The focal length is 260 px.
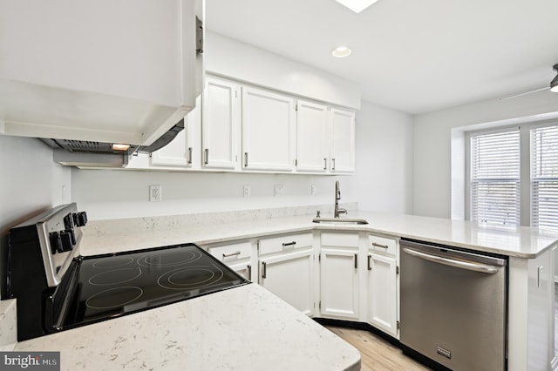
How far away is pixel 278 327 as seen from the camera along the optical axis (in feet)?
2.11

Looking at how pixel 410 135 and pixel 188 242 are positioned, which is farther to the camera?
pixel 410 135

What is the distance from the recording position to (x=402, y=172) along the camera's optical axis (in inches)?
169

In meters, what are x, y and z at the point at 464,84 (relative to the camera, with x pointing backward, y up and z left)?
(-3.12, 1.22, -2.23)

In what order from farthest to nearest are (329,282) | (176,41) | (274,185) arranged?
(274,185) → (329,282) → (176,41)

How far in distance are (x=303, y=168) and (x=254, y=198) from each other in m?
0.59

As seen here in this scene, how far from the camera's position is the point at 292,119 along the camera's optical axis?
2521 millimetres

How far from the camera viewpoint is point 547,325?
5.21 feet

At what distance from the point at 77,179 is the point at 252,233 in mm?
1287

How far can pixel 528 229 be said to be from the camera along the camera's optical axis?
2082 millimetres

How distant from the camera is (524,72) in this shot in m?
2.79

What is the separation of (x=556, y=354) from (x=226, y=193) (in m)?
2.84

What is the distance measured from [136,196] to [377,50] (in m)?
2.44

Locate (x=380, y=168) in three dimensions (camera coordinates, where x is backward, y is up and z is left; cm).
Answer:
(-394, 26, -154)

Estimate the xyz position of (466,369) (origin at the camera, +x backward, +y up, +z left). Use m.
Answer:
(-1.60, -1.14, -1.15)

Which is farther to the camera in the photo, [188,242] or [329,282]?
[329,282]

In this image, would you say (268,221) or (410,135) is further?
(410,135)

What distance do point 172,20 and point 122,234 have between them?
1.86 m

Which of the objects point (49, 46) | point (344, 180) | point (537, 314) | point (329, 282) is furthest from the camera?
point (344, 180)

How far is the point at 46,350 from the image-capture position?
0.57 meters

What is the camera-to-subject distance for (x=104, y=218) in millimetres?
1886

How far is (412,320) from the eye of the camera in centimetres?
188

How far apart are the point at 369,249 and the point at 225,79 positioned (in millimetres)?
1845
